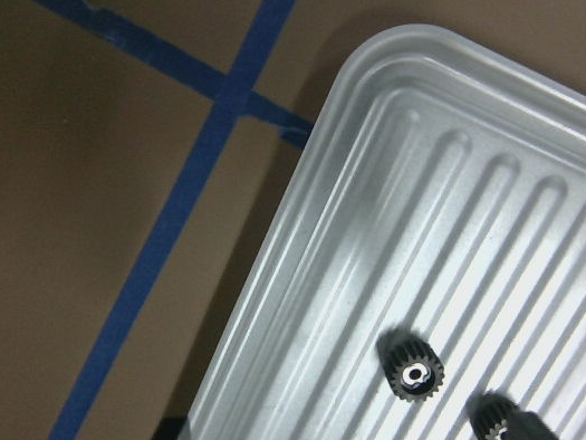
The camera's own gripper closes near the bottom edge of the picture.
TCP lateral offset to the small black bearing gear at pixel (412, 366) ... right 29 mm
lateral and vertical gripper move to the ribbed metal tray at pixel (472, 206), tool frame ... right 49 mm, up 68 mm
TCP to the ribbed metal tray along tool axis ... 38 mm
